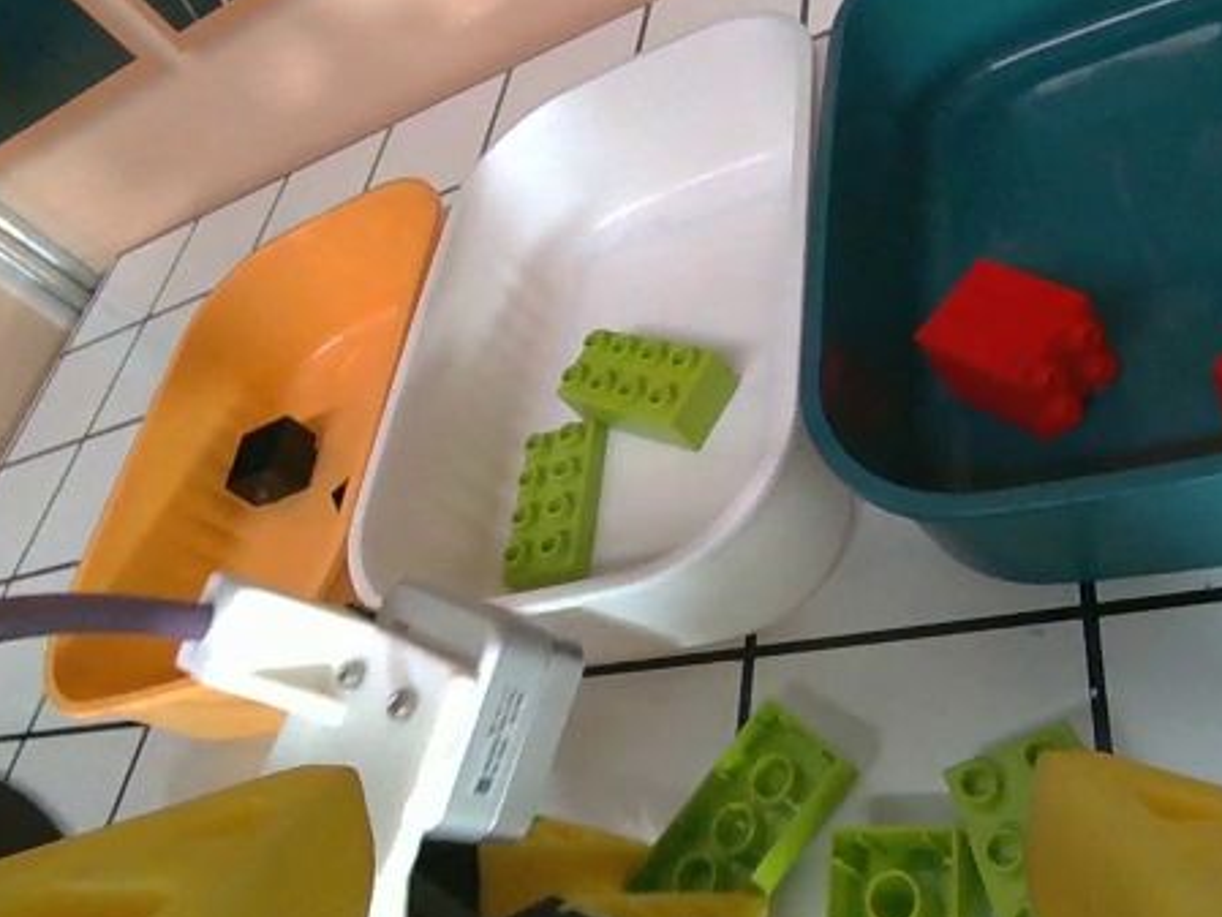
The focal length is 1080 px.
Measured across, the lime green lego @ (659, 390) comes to 34 millimeters.
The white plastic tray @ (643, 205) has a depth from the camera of 474 millimeters.
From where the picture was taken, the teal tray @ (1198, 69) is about 352 millimeters away.
